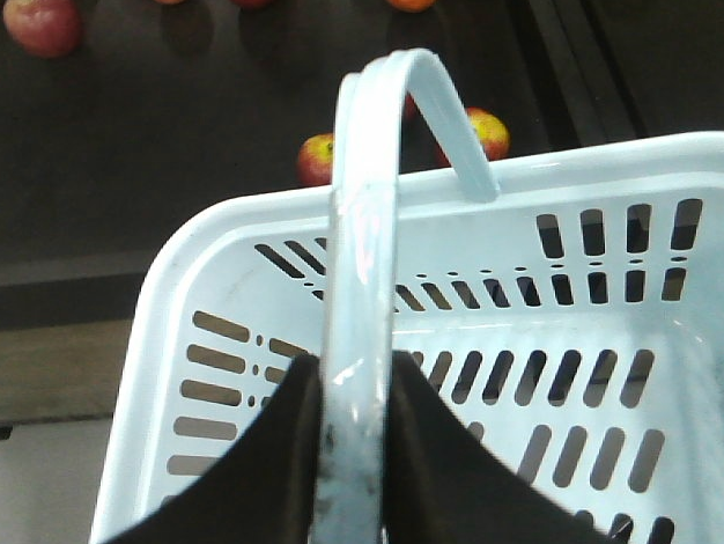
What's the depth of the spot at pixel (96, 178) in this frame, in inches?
26.5 inches
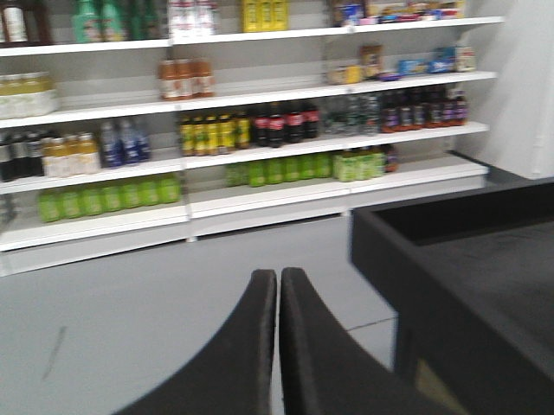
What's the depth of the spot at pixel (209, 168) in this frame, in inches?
100.1 inches
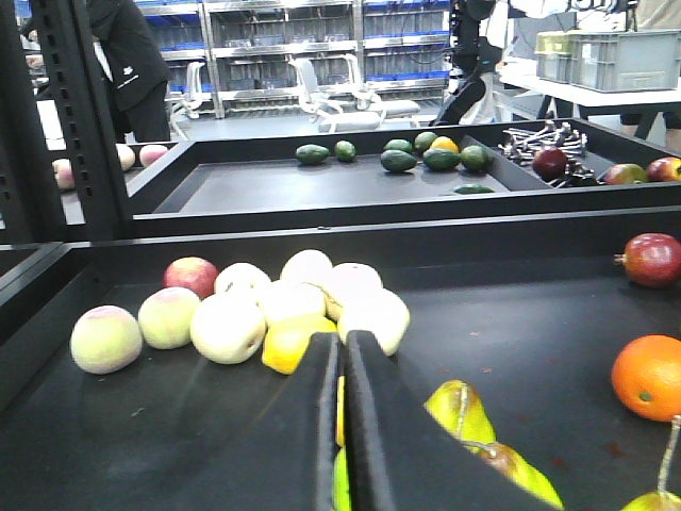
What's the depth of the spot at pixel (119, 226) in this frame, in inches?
34.6 inches
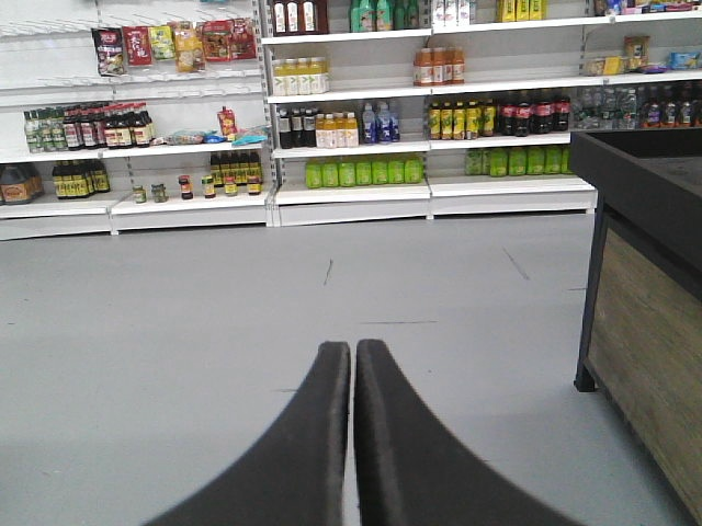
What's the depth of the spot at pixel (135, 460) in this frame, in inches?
55.8 inches
